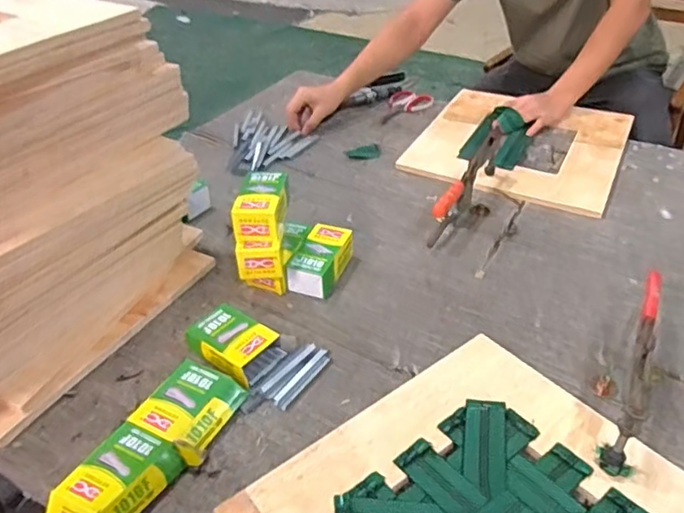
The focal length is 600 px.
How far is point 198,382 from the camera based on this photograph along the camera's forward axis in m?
0.76

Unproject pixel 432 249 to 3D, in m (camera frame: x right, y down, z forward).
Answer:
(0.151, -0.012, 1.010)

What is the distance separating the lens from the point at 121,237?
0.83 meters

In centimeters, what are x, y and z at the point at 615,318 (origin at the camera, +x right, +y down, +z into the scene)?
(39.4, 9.0, 87.1)

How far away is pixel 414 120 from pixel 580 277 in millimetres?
615

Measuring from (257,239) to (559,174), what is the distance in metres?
0.65

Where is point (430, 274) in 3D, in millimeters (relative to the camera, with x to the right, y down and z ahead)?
(139, 29, 956)

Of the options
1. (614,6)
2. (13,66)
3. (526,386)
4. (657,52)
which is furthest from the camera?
(657,52)

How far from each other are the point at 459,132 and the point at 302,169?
363 mm

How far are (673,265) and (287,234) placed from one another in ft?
2.02

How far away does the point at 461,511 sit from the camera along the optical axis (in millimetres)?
629

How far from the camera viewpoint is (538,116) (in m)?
1.32

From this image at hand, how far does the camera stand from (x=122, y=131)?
0.81m

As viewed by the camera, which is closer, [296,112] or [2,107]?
[2,107]

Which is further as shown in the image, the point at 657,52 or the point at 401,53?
the point at 657,52

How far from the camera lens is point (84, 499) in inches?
24.81

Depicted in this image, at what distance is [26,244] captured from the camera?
69.5 cm

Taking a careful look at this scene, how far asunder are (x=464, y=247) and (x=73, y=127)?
61.6 centimetres

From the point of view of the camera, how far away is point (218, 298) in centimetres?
93.4

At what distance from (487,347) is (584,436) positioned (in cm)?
16.7

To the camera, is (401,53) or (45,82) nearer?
(45,82)

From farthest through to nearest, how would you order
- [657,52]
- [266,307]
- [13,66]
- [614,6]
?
[657,52]
[614,6]
[266,307]
[13,66]

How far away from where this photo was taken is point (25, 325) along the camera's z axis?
74.3 centimetres
